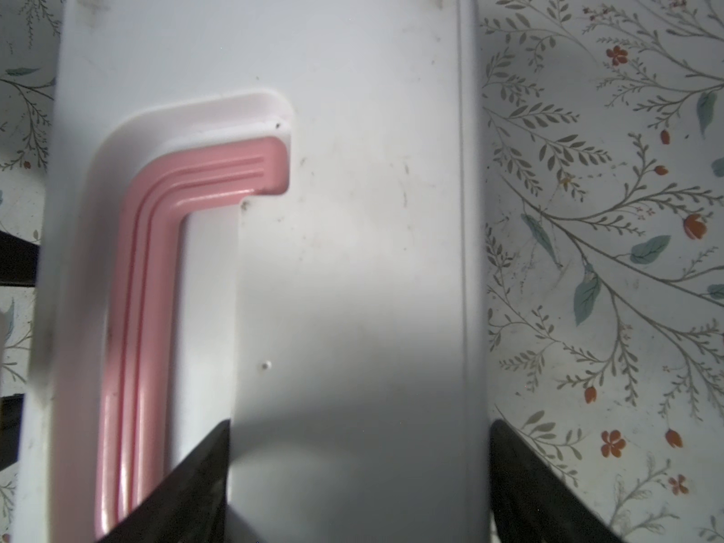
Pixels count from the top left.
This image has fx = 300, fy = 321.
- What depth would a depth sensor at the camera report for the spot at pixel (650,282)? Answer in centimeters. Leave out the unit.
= 20.7
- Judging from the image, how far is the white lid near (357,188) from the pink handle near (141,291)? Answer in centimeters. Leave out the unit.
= 7.4
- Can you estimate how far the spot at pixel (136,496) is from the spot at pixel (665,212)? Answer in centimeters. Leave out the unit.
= 31.8
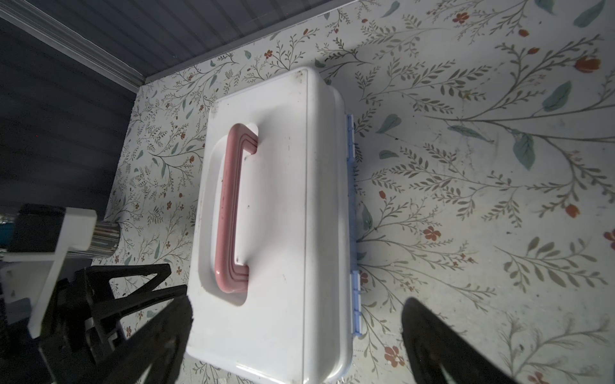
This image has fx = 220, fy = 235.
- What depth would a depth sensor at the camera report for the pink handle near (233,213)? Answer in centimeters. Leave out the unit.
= 16.4
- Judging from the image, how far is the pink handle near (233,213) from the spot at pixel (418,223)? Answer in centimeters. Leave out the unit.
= 19.9
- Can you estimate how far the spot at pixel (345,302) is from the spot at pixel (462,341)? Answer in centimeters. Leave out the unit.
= 10.8
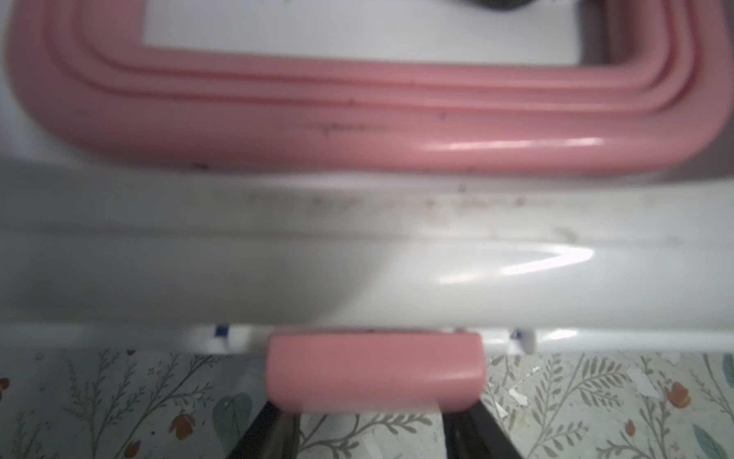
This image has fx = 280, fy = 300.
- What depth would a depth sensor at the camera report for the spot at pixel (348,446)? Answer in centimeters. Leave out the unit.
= 13.9
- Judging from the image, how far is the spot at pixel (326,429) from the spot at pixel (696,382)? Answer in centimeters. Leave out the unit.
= 19.9
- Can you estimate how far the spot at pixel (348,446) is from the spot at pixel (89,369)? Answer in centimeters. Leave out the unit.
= 14.0
